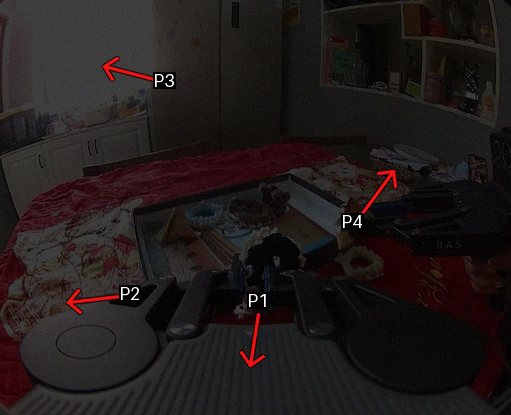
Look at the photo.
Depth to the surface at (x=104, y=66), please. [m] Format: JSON {"estimate_m": 1.575}
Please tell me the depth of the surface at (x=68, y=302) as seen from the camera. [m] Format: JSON {"estimate_m": 0.216}
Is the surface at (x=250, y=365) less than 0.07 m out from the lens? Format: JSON {"estimate": true}
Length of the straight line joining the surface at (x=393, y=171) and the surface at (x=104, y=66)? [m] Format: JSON {"estimate_m": 2.301}
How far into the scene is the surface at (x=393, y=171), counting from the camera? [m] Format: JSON {"estimate_m": 0.675}
